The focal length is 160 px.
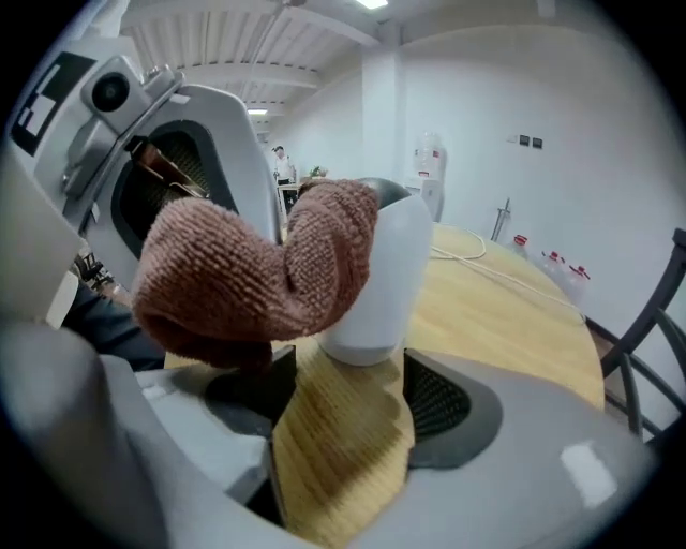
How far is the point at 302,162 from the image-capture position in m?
3.223

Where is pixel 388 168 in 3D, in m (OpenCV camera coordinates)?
(0.447, -1.137, 1.592)

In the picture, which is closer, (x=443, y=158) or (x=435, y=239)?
(x=435, y=239)

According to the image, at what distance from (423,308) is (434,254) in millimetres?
140

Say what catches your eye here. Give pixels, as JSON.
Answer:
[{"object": "rust-brown terry cloth", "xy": [258, 269]}]

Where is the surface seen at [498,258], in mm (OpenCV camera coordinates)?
(291, -24, 245)

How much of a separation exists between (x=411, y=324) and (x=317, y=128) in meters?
3.575

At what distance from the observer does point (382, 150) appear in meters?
1.547

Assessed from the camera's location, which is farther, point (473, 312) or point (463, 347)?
point (473, 312)

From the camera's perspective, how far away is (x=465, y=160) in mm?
1108

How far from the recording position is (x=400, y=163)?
1538 millimetres

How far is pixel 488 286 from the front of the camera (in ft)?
0.592

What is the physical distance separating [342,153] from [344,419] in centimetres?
295.9

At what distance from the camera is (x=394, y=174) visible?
157.8cm

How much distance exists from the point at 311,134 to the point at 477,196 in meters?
3.134

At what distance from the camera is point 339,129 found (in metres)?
2.072

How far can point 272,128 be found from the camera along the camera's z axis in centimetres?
371.4

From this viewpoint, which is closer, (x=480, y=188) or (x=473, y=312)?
(x=473, y=312)
